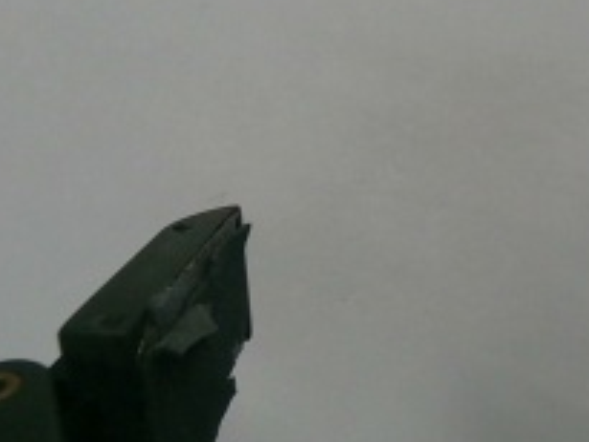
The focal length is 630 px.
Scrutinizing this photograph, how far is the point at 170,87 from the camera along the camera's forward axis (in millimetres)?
218

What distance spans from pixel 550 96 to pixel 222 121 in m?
0.10

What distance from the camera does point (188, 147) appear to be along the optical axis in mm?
205

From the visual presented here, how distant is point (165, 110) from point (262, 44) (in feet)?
0.13

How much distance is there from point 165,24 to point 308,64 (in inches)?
2.28

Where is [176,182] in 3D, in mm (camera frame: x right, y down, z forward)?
(-35, -12, 200)

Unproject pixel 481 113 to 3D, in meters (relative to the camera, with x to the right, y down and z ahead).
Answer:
(0.057, -0.033, 0.185)

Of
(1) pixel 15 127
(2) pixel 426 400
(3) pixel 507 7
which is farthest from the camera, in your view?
(1) pixel 15 127

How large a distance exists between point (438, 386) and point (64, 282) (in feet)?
0.36

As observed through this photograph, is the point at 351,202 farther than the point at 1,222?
No

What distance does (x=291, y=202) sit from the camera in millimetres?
187

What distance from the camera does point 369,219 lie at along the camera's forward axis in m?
0.18

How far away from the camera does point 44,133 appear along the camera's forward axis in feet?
0.73

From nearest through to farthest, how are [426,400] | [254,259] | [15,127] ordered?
[426,400]
[254,259]
[15,127]

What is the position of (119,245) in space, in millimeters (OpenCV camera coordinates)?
(-50, 7, 194)

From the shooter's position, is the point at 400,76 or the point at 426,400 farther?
the point at 400,76

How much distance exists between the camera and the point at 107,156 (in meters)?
0.21

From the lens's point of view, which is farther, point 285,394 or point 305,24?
point 305,24

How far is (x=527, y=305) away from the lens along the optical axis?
15.6 cm

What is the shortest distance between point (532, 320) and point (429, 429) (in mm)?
38

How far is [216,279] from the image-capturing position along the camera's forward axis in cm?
9.0

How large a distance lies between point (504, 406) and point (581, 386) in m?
0.02

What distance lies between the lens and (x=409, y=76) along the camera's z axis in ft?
0.65
